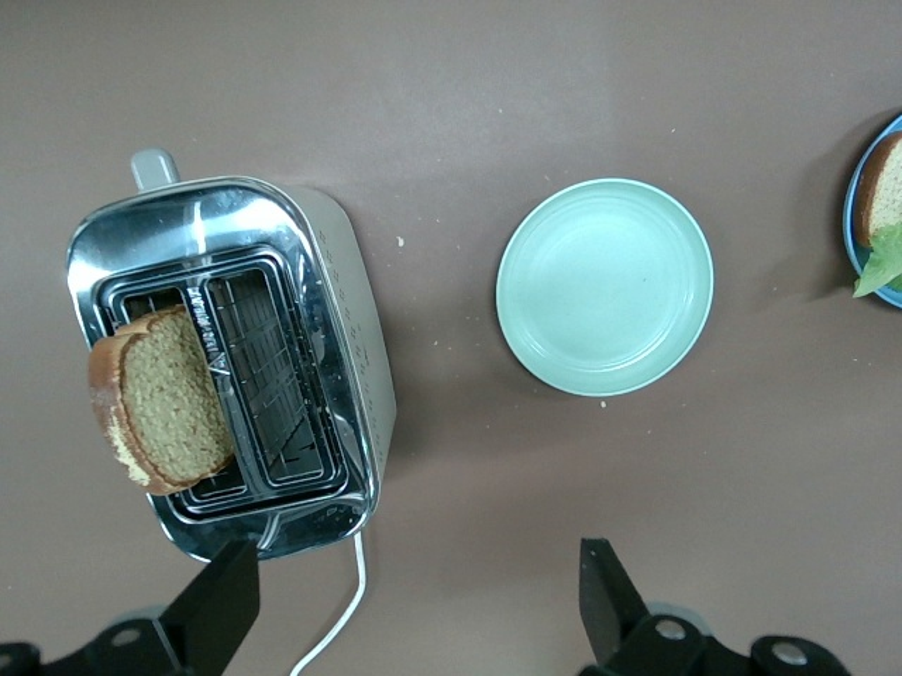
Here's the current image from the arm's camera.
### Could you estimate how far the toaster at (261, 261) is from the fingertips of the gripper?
The toaster sits 8.6 inches from the gripper's fingertips.

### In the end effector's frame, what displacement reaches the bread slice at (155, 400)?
The end effector reaches the bread slice at (155, 400) with its fingertips after moving 6.4 inches to the left, 0.7 inches up and 5.8 inches forward.

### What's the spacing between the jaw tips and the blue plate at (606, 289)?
The blue plate at (606, 289) sits 15.6 inches from the gripper's fingertips.

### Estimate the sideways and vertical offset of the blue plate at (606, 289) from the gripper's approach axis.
To line the gripper up with the blue plate at (606, 289) in its own frame, it should move 6.0 inches to the right and 3.3 inches up.

